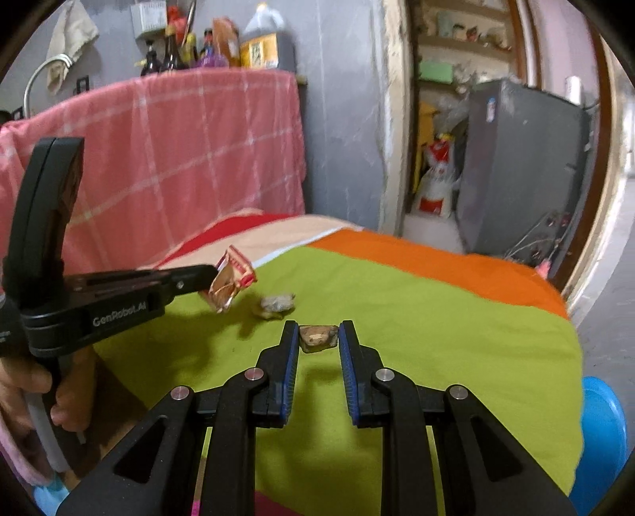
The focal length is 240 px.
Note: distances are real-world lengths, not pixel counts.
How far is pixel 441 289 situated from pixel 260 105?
429 mm

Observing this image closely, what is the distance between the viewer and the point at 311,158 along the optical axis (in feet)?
2.06

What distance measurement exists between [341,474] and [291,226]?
0.27m

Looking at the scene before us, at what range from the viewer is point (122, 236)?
23.2 cm

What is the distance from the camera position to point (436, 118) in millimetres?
1157

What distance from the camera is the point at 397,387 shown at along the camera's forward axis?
0.07 metres

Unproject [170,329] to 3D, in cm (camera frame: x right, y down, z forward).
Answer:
(-12.3, 5.5, 17.7)

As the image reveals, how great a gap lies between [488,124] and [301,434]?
3.684 ft

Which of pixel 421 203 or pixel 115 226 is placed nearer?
pixel 115 226

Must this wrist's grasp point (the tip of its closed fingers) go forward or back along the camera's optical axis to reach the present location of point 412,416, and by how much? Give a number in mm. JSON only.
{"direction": "back", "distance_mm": 75}

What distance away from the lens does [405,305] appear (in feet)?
0.62

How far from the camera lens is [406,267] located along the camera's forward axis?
0.23 meters

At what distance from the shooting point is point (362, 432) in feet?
0.38

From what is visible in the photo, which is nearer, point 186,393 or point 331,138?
point 186,393

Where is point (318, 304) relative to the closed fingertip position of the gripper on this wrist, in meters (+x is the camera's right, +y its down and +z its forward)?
(0.001, -0.004, 0.070)

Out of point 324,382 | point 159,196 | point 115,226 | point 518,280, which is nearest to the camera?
point 324,382

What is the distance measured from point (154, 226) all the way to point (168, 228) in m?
0.03

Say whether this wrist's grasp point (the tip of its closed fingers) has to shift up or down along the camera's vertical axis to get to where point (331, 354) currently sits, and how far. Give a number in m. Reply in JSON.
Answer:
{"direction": "down", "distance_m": 0.026}

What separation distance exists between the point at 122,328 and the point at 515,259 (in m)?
1.15

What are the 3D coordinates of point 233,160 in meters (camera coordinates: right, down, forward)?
(-0.138, -0.175, 0.370)

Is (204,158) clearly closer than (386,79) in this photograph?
Yes

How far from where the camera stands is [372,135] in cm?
53.2

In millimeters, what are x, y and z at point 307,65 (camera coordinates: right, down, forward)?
(-18, -508, 468)

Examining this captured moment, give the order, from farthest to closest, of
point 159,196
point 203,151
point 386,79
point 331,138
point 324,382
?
point 331,138
point 386,79
point 203,151
point 159,196
point 324,382

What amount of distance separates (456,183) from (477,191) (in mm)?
433

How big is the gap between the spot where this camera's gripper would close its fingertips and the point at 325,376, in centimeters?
4.1

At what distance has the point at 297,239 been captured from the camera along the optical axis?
27.6 cm
